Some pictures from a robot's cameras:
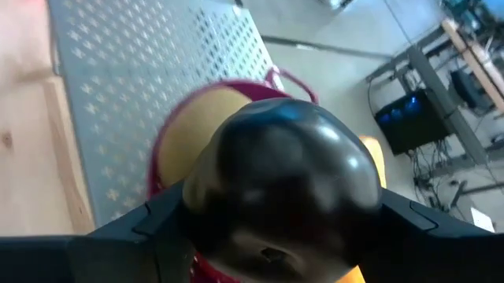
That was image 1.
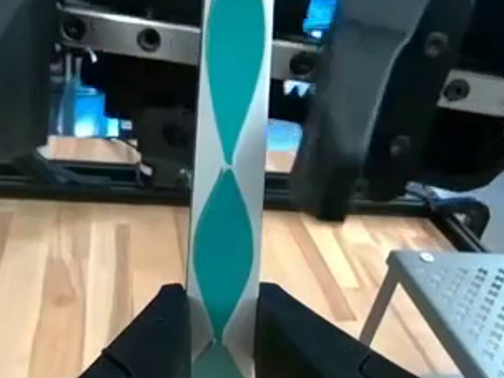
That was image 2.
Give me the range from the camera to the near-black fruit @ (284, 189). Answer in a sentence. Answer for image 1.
The camera is separated from the near-black fruit @ (284, 189) by 0.07 meters.
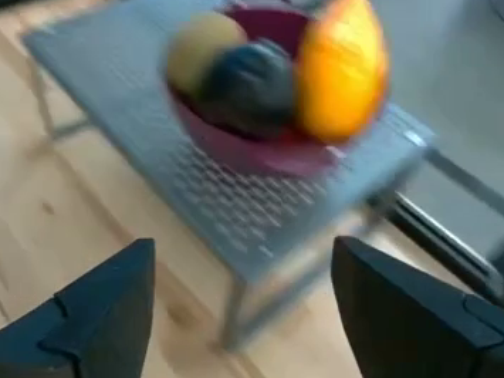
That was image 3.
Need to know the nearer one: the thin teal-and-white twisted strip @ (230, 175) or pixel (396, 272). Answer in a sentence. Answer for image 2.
Between the thin teal-and-white twisted strip @ (230, 175) and pixel (396, 272), the lens is nearest to the thin teal-and-white twisted strip @ (230, 175).
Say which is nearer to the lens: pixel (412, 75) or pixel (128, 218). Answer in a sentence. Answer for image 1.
Comparing pixel (412, 75) with pixel (128, 218), the nearer to the camera is pixel (128, 218).
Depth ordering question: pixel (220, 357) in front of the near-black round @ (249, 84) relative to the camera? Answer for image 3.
no
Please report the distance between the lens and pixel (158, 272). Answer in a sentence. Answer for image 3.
The z-distance from the camera to pixel (158, 272) is 0.43 meters.
